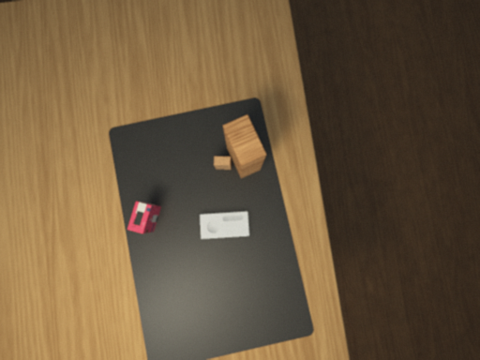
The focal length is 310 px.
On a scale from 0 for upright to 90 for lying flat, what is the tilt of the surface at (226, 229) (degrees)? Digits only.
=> 90
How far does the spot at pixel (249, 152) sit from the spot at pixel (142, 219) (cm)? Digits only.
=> 25.0
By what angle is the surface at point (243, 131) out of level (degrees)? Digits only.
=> 0
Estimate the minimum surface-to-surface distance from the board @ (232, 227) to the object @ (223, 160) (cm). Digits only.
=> 9.3
